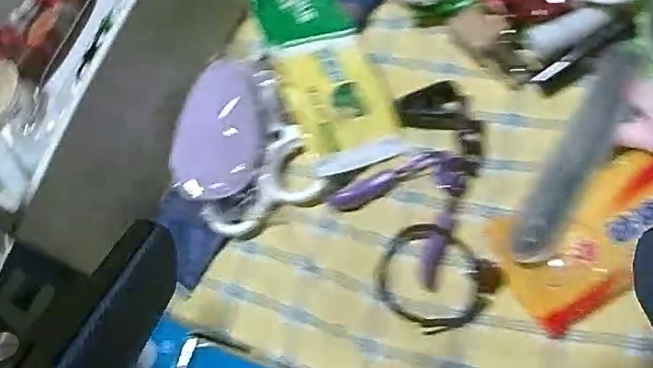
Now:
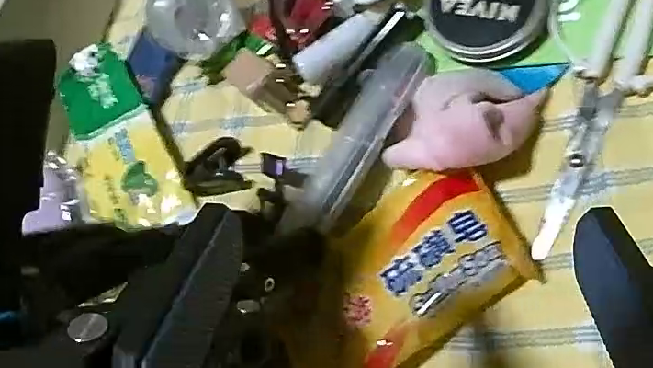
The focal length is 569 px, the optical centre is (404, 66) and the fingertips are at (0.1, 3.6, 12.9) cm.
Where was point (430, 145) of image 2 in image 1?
out of view
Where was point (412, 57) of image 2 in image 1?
[634, 58]
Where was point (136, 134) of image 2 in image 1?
[344, 55]
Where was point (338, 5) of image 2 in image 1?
out of view
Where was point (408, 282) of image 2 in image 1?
[626, 234]
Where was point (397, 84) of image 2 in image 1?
[623, 78]
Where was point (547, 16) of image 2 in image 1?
out of view
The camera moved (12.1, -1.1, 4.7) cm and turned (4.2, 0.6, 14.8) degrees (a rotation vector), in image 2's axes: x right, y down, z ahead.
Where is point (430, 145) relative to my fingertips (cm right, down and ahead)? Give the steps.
Same point in image 1: out of view, so can't triangulate
Estimated depth: about 21.9 cm
Right of the camera = (x - centre x) * depth / focal length = (430 - 404) * 21.9 / 569 = 1.0 cm
Down from the camera = (y - centre y) * depth / focal length = (145 - 66) * 21.9 / 569 = 3.0 cm
Offset = (right, down, depth) - fingertips = (1.0, 3.0, 21.9) - (0.1, 3.6, 12.9) = (0.9, -0.6, 9.0) cm
Between the fingers? no
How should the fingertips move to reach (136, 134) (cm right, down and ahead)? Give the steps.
Same point in image 1: (344, 55)
Lens distortion: too large to triangulate
Estimated depth: about 31.2 cm
Right of the camera: about -16.0 cm
Down from the camera: about 4.1 cm
Offset = (right, down, depth) - fingertips = (-16.0, 4.1, 31.2) - (0.1, 3.6, 12.9) = (-16.1, 0.5, 18.3) cm
Between the fingers? no
